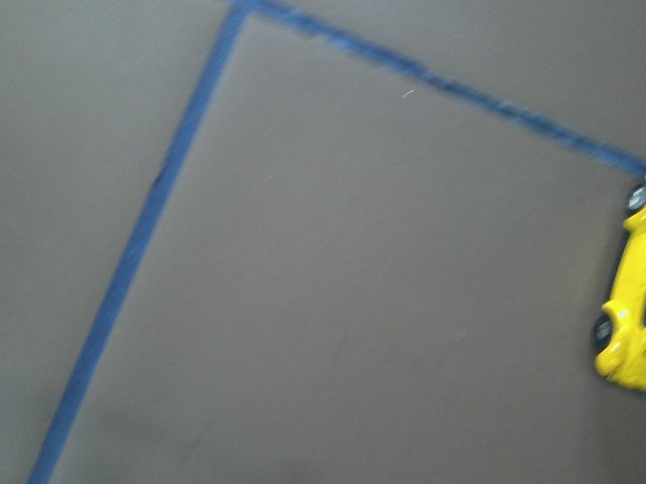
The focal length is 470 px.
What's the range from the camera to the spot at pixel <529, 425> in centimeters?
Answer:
24.7 cm
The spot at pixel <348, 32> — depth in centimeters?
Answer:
24.5 cm
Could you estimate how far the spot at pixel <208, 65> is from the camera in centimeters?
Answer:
24.2 cm
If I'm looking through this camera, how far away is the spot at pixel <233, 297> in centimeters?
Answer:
23.9 cm
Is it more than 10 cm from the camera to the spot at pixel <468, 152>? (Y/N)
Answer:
Y
